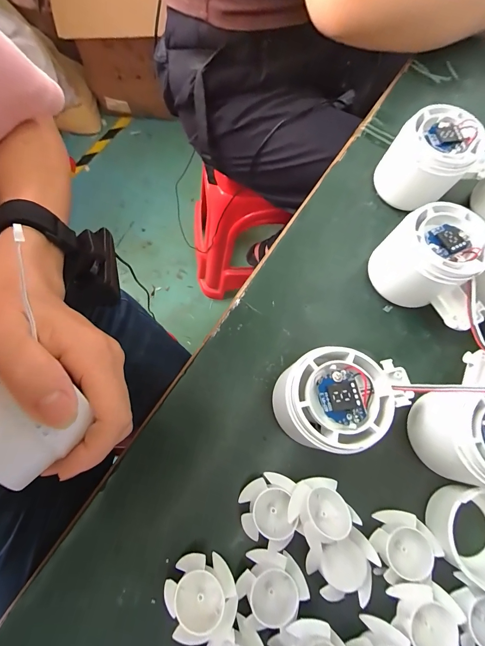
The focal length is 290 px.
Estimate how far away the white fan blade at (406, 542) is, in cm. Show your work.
Edges: (372, 546), (441, 546)
Actual span ≈ 4.2 cm
Span in the image = 441 - 372 = 69 px
Depth = focal length * actual span / span in the image = 290 * 4.2 / 69 = 17.7 cm
